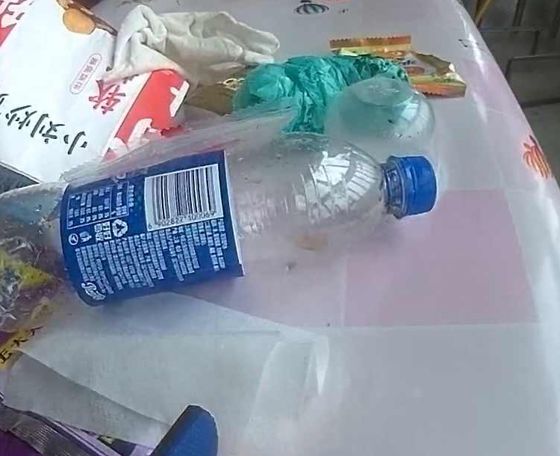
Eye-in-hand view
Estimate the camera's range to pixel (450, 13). 0.497 m
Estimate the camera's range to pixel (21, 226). 0.250 m
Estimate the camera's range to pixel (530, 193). 0.252 m
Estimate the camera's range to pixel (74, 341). 0.181 m
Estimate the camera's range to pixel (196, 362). 0.157 m
